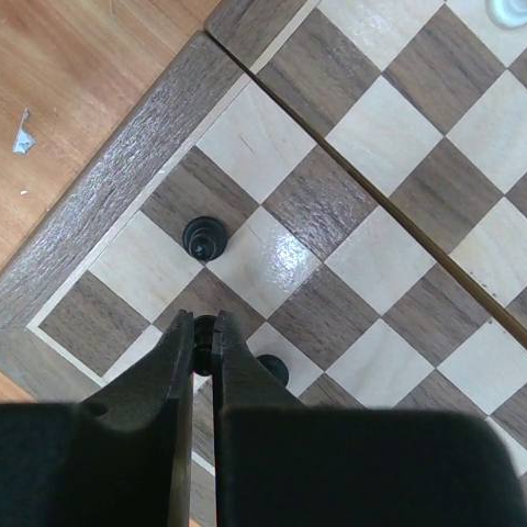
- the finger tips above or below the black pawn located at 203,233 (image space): below
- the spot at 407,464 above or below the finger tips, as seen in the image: below
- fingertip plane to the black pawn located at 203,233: 3 centimetres
